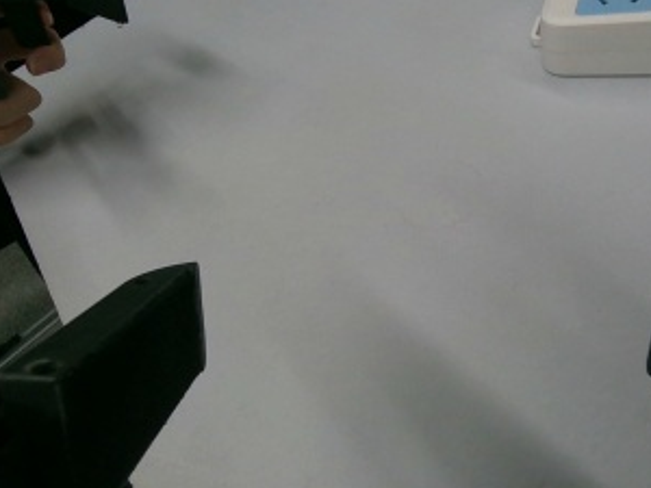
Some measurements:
**Question:** How far is pixel (378, 354) to pixel (272, 428)? (in cm)
**Answer:** 4.7 centimetres

**Question:** From where this photo was taken, how far away is pixel (346, 482)? (in cm)
**Answer:** 15.4 centimetres

**Question:** Pixel (346, 482) is how far from pixel (311, 139)? (in cm)
**Answer:** 17.4 centimetres

**Question:** Quick one: depth of pixel (311, 139)? (in cm)
**Answer:** 26.3 centimetres

**Question:** I need to know which is nearer the camera, pixel (24, 120) or pixel (378, 354).
**Answer:** Pixel (378, 354)

**Question:** Of pixel (317, 122) and pixel (272, 428), which lies nearer to the camera?
**Answer:** Pixel (272, 428)

